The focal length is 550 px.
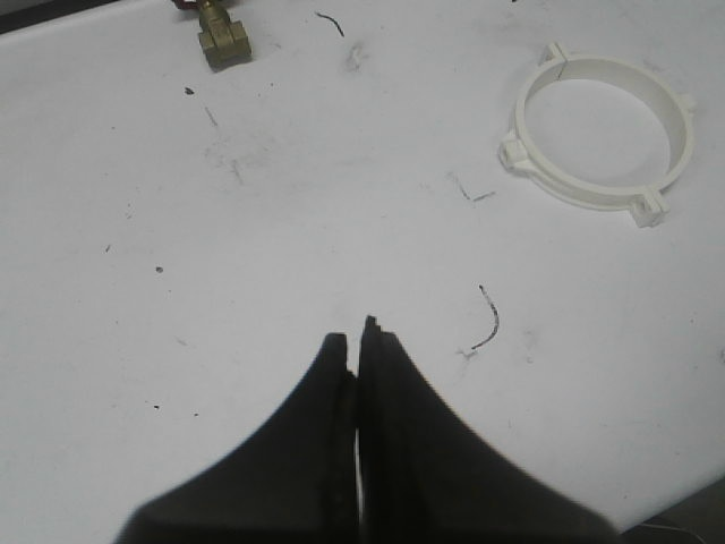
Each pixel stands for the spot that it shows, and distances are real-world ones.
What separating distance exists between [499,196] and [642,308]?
11.1cm

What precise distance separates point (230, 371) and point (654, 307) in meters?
0.256

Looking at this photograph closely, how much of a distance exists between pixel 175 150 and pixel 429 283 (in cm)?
20.2

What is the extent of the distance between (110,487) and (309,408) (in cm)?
26.7

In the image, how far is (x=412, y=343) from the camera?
33.1cm

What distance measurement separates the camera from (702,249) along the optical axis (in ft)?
1.162

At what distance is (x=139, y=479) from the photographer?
30.0 centimetres

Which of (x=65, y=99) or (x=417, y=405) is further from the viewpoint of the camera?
(x=65, y=99)

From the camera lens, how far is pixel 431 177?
382mm

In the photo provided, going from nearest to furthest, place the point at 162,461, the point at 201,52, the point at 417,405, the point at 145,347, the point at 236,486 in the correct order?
the point at 236,486 < the point at 417,405 < the point at 162,461 < the point at 145,347 < the point at 201,52

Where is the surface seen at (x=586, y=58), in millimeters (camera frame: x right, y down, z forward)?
(163, -138, 411)

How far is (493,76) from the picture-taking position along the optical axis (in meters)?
0.420

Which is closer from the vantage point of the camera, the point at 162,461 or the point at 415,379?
the point at 415,379

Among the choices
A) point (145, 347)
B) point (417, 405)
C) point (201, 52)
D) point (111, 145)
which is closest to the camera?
point (417, 405)

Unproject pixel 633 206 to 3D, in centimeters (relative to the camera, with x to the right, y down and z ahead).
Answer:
(17.6, -2.6, 36.4)

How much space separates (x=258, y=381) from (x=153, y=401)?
2.35 inches

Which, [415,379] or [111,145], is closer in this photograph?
[415,379]

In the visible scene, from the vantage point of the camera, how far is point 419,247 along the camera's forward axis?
14.13 inches

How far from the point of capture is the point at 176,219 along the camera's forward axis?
1.212 ft

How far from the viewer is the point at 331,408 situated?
0.285ft

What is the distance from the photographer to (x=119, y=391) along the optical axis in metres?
0.320

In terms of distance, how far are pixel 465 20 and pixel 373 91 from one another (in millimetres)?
102

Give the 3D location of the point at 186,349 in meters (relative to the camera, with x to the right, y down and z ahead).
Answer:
(-0.105, 0.061, 0.331)
